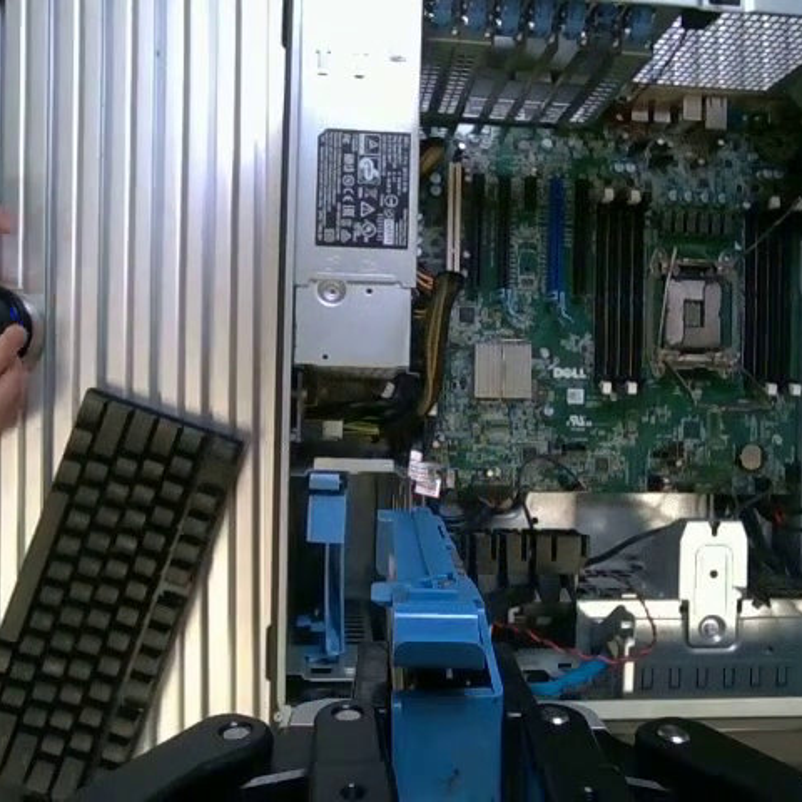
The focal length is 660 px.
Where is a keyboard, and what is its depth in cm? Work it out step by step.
Position in the image: (101, 585)
Opposite edges: (14, 593), (166, 648)
Apparent size = √((166 − 14)² + (648 − 593)²) = 162 px
Physical size ≈ 11.6 cm
Depth = focal length × physical size ÷ apparent size = 660 × 11.6 ÷ 162 = 47.3 cm
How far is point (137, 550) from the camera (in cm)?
47.5
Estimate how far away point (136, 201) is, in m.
0.508
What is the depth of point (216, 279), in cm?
51.2
